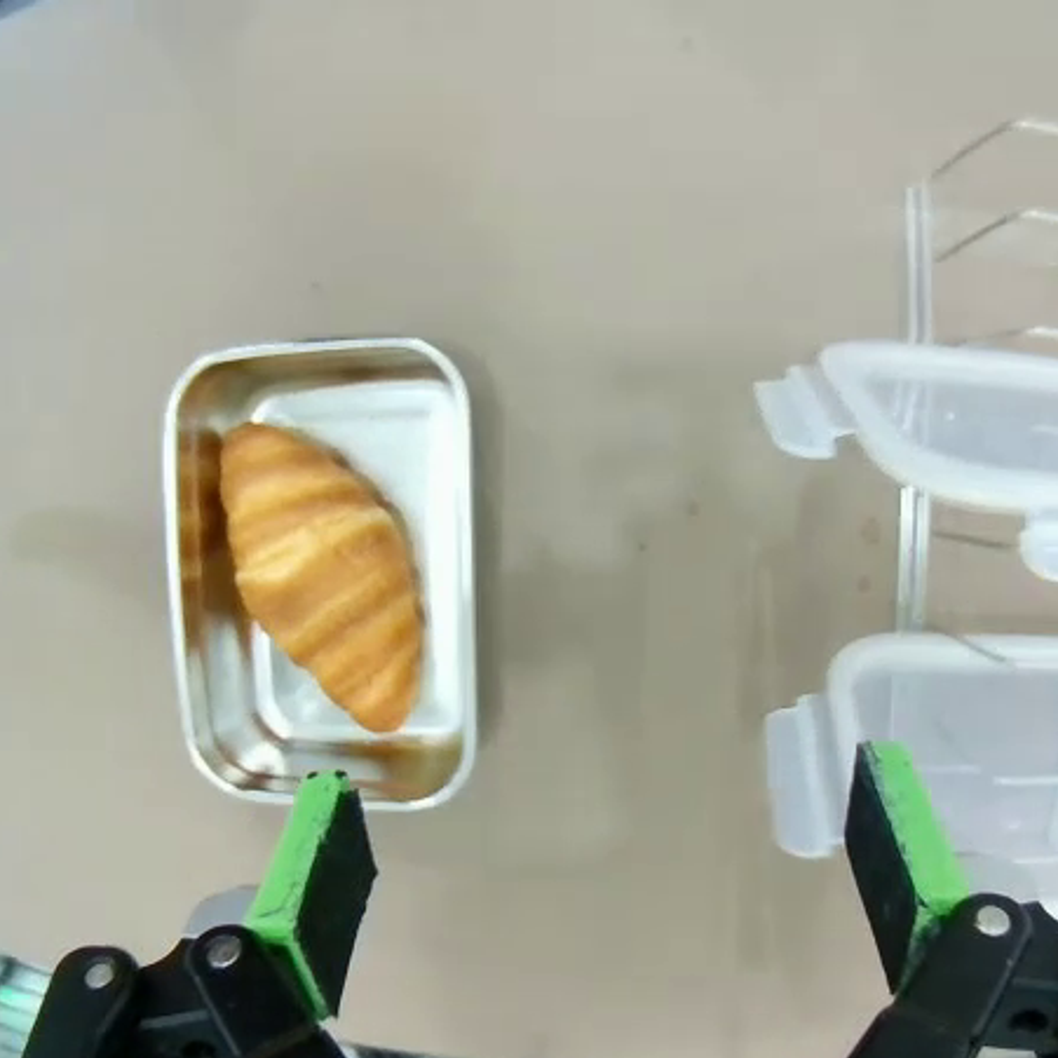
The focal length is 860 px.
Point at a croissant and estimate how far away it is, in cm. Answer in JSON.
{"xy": [324, 575], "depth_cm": 33.2}
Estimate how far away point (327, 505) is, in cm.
33.7
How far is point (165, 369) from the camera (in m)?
0.37
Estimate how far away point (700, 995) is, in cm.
39.5
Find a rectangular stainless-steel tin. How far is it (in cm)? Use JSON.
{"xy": [383, 399], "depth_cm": 36.3}
